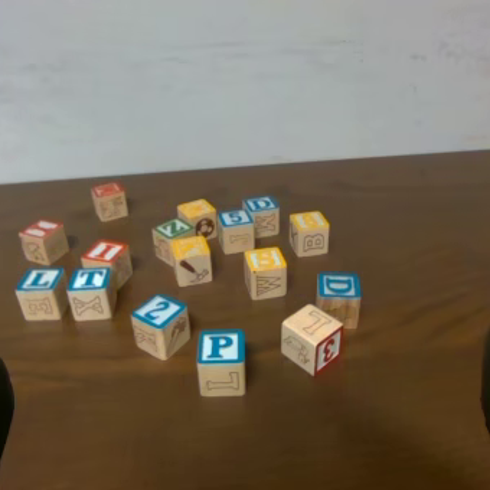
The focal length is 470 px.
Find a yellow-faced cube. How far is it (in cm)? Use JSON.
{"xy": [265, 261], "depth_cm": 37.7}
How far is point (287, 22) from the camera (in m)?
0.54
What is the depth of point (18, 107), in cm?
55.8
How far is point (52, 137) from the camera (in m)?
0.58
